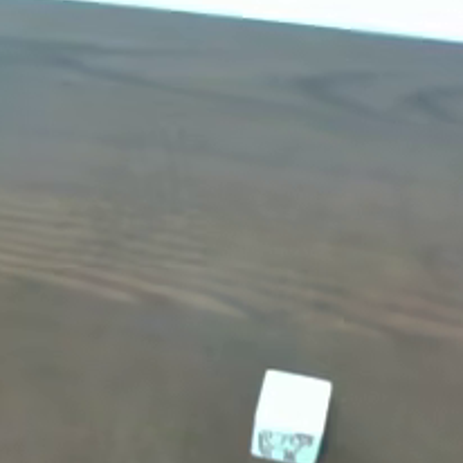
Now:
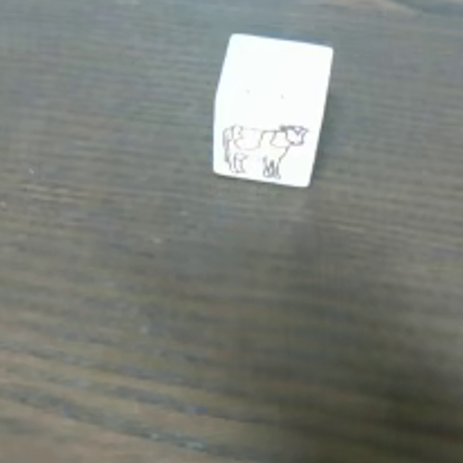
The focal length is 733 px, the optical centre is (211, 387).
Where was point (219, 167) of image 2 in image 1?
[255, 452]
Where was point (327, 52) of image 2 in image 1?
[327, 385]
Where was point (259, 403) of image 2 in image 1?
out of view
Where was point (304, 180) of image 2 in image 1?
out of view
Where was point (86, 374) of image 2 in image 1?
out of view
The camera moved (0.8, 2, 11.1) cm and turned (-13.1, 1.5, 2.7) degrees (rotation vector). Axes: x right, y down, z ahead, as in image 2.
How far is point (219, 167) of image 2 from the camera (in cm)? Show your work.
Match in image 1: (255, 452)
Lens distortion: small
With the camera's turn undone = (255, 452) rotated by (13.1, -1.5, -2.7) degrees = (235, 282)
Parallax in y = 282 - 167 = 115 px
Pixels from centre = 282 - 387 = -105 px
Depth = (focal length * move down - pixels from centre * move ahead) / parallax = (733 * 2 - (-105) * 11.1) / 115 = (1466 - (-1165.5)) / 115 = 2631.5 / 115 = 22.9 cm
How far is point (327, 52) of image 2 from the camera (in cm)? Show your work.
Match in image 1: (327, 385)
Lens distortion: small
With the camera's turn undone = (327, 385) rotated by (13.1, -1.5, -2.7) degrees = (306, 209)
Parallax in y = 209 - 52 = 157 px
Pixels from centre = 209 - 387 = -178 px
Depth = (focal length * move down - pixels from centre * move ahead) / parallax = (733 * 2 - (-178) * 11.1) / 157 = (1466 - (-1975.8)) / 157 = 3441.8 / 157 = 21.9 cm
